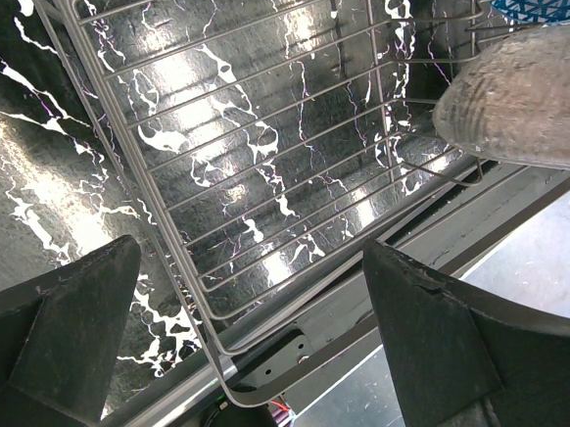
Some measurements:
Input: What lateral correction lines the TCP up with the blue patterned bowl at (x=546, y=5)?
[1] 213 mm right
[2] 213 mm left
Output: 1
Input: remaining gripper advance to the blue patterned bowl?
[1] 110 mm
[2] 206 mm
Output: 2
